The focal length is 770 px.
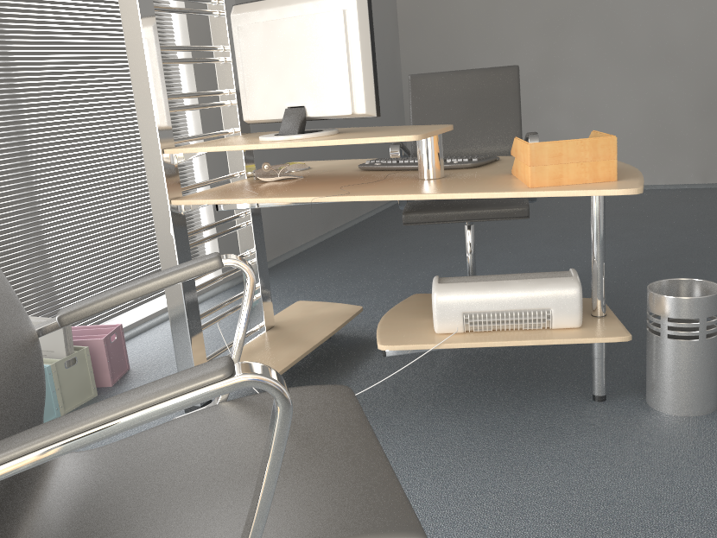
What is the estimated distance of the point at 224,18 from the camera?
269cm

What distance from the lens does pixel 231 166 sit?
9.30ft

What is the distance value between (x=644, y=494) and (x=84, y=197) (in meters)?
2.55

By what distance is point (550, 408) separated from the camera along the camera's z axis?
2.39 m

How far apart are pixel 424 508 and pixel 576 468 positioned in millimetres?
436

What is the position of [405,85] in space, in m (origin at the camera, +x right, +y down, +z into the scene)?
(0.41, -1.61, 6.73)

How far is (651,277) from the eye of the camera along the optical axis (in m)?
3.69

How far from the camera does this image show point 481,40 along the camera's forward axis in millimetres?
6380

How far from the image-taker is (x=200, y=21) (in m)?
4.00

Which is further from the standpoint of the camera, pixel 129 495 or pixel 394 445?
pixel 394 445

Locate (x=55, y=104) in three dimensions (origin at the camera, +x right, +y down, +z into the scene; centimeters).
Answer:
(-125, -68, 320)

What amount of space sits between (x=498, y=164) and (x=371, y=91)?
1.83 feet

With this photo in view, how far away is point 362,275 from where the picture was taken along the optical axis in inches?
167

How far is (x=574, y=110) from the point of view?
20.5ft

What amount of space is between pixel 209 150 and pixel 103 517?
1.44 metres

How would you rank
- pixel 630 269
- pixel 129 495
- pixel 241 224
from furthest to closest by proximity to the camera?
pixel 630 269
pixel 241 224
pixel 129 495

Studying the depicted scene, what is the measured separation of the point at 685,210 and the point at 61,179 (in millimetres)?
3981

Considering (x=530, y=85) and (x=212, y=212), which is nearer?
(x=212, y=212)

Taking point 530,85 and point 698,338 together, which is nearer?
point 698,338

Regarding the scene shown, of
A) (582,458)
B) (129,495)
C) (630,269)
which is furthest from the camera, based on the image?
(630,269)

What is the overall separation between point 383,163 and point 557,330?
2.82 feet

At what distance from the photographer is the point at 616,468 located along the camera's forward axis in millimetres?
1998

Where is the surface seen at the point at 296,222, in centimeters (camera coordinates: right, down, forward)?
(-40, -30, 499)
